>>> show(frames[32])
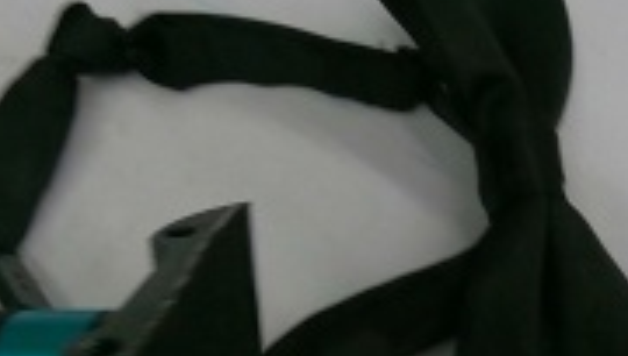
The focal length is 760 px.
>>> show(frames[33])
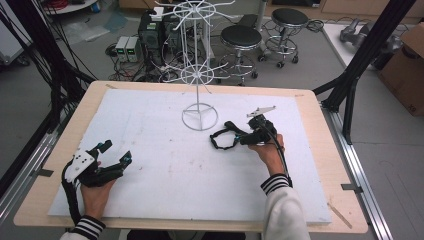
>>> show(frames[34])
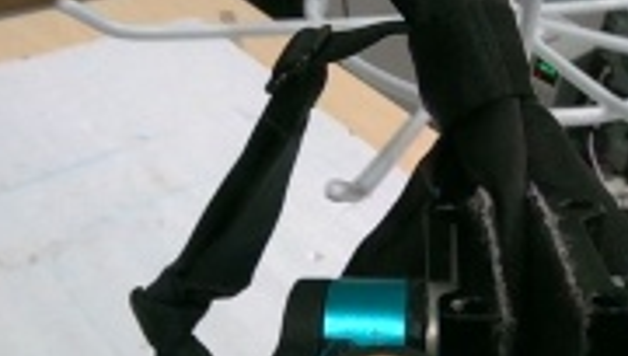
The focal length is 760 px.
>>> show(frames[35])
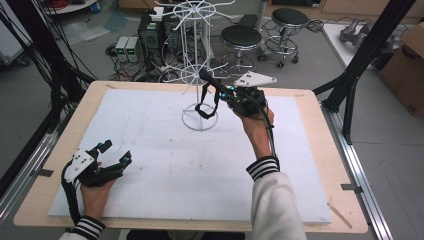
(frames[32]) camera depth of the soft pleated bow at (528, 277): 4.9 inches
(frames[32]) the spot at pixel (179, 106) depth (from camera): 6.8 inches
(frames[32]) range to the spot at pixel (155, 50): 6.7 inches
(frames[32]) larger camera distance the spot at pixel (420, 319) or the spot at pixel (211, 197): the spot at pixel (211, 197)
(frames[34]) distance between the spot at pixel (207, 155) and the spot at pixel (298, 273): 4.7 inches
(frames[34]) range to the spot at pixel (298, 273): 16.2 inches
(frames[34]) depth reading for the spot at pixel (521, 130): 3.8 inches
